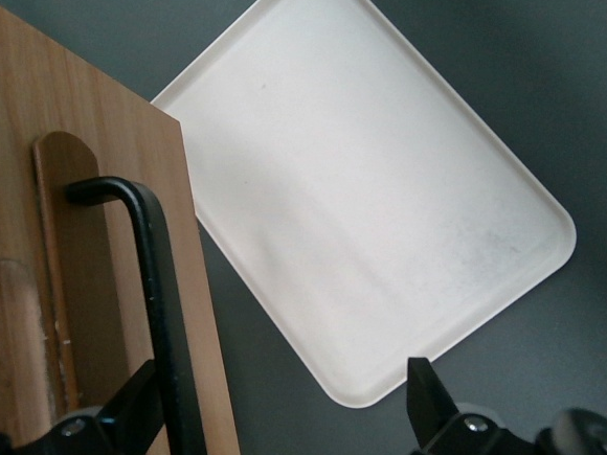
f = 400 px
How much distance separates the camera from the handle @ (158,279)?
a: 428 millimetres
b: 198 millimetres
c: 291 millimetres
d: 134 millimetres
d

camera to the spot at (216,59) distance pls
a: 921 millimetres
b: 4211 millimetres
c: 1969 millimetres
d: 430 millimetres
d

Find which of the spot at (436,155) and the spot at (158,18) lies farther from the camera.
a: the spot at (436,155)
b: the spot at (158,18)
b

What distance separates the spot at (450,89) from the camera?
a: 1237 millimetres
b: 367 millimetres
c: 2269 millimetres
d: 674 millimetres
b

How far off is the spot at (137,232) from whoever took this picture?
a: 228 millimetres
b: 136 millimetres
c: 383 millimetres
b

